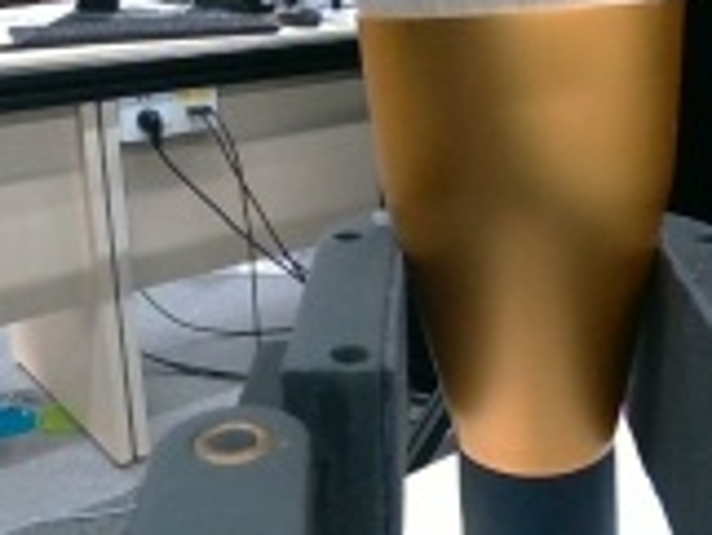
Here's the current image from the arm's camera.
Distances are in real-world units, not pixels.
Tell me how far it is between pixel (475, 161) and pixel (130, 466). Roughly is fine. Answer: 181 cm.
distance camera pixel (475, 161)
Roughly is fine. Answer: 8 cm.
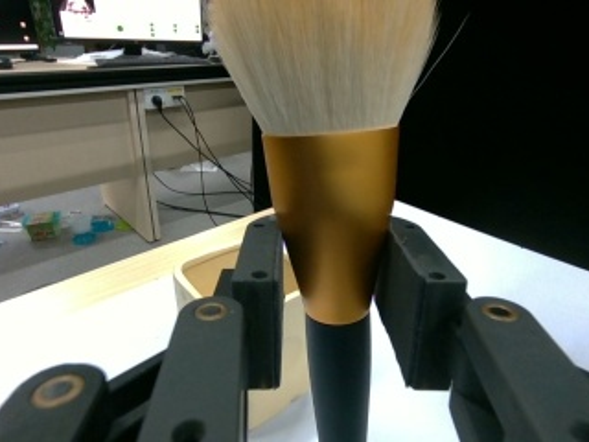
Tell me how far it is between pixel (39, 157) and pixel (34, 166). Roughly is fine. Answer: 4 cm.
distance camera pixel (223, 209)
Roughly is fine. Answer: 215 cm.
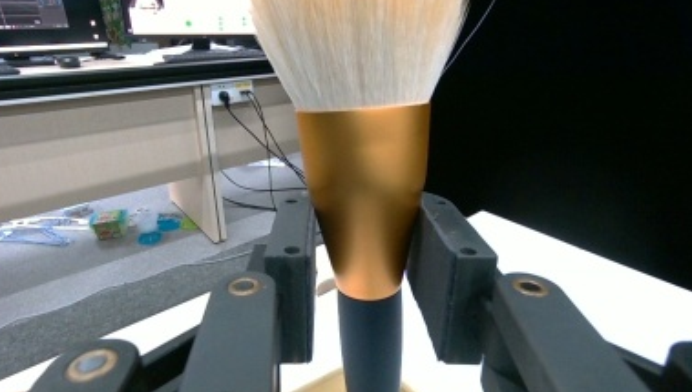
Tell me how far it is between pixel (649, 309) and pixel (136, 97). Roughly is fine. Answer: 142 cm.
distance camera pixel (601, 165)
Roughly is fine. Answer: 93 cm.
